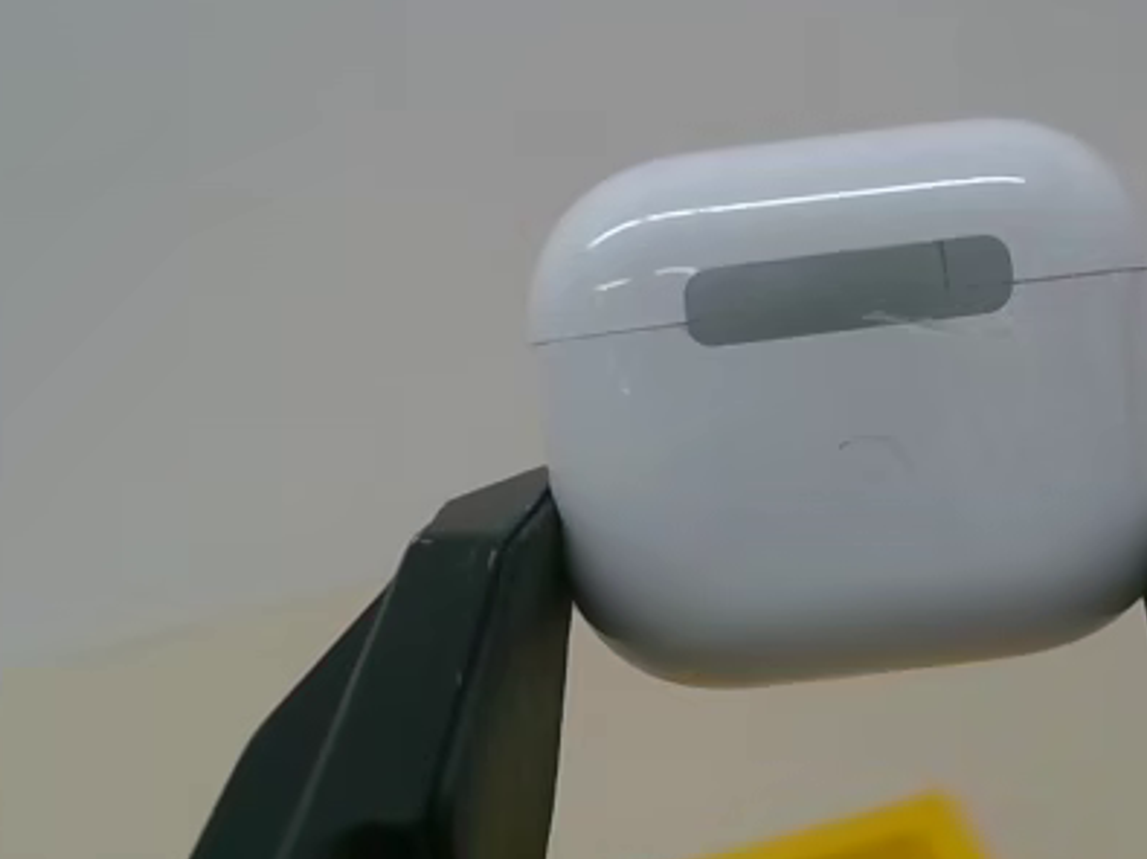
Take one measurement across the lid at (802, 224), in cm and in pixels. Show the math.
Actual size: about 4.5 cm
Endpoints: (540, 257), (1119, 186)
Apparent size = sqrt((1119 - 540)^2 + (257 - 186)^2) = 583 px
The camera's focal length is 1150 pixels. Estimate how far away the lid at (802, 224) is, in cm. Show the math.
Distance = focal length * actual size / apparent size = 1150 * 4.5 / 583 = 8.9 cm
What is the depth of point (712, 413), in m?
0.086
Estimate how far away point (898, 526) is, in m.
0.086
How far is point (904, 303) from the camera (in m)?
0.085
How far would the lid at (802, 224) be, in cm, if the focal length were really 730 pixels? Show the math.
Distance = focal length * actual size / apparent size = 730 * 4.5 / 583 = 5.6 cm
